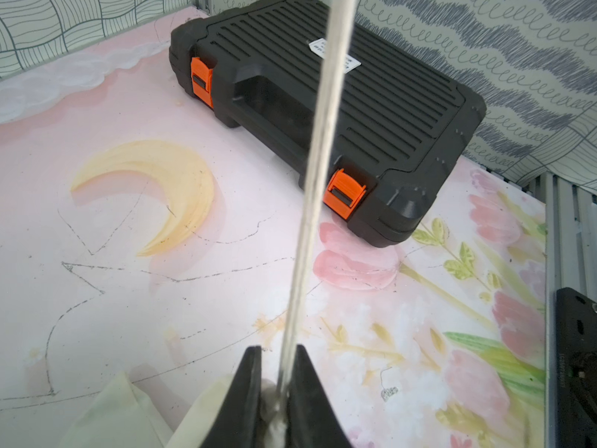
(1) Tell me if pixel [470, 205] is beyond 200mm from the camera. Write 1 for yes and 0 for no.
Solution: 1
(2) Which is the more distant of pixel [450, 35] and pixel [265, 171]?
Solution: pixel [450, 35]
(3) Pixel [450, 35] from pixel [470, 205], distance?
Solution: 242mm
(4) Does the camera see pixel [541, 395] from a shorter distance than pixel [351, 432]? Write 1 for yes and 0 for no.
Solution: 0
(5) Pixel [98, 33] is how far from the camera?
Solution: 393mm
(6) I want to know how far pixel [521, 93] is from the camera.
Solution: 404mm
